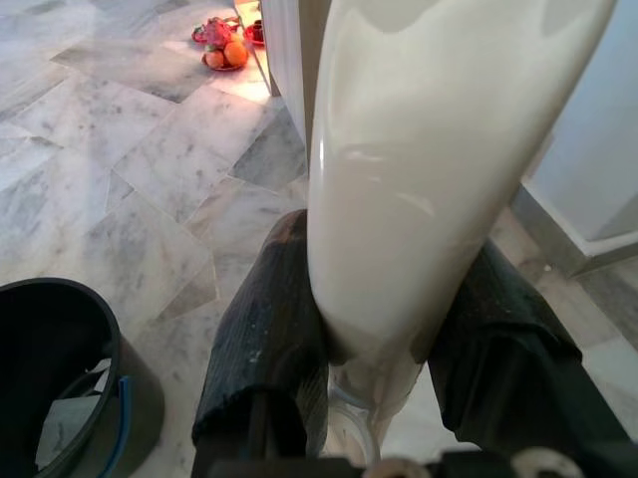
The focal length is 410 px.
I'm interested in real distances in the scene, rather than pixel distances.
point (221, 138) → point (40, 116) length	59 cm.
point (35, 141) → point (36, 127) length	7 cm.
point (413, 313) → point (471, 100) length	4 cm.
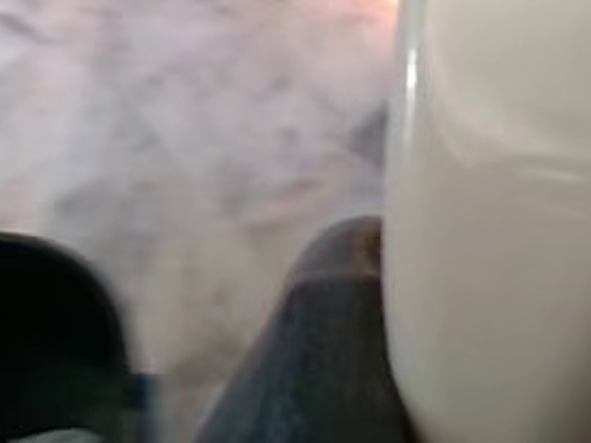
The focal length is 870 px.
point (458, 431) → point (196, 349) length	89 cm.
point (392, 416) → point (200, 237) length	100 cm.
point (218, 280) → point (196, 229) length	9 cm.
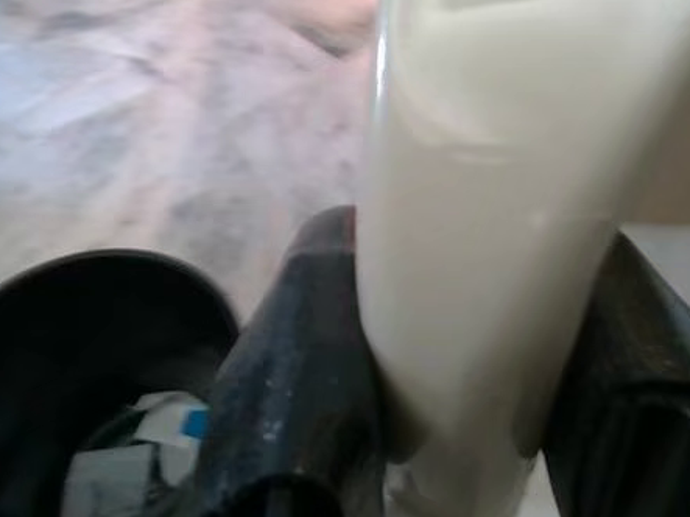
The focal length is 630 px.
point (397, 422) → point (97, 170) length	112 cm.
point (66, 474) → point (355, 299) length	82 cm.
point (176, 273) → point (429, 390) length	60 cm.
